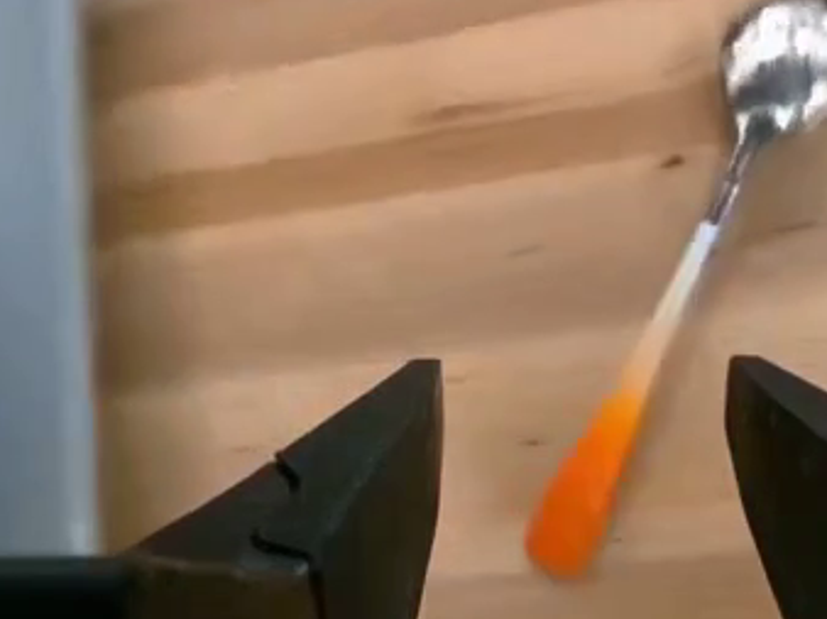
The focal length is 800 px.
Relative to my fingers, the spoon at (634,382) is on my right.
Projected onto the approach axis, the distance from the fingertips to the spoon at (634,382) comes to 8 cm.
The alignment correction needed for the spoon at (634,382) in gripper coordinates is 2 cm to the right and 5 cm down.
